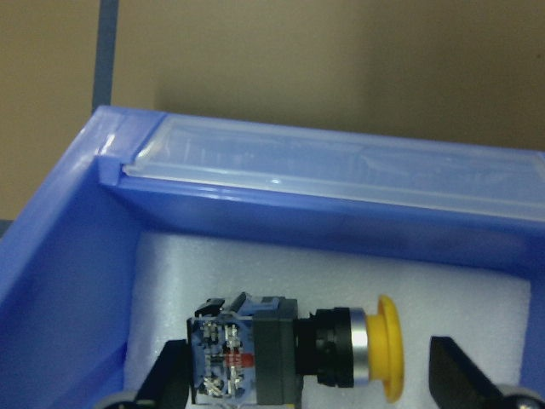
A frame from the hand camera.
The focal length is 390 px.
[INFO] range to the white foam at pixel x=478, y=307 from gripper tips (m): 0.079
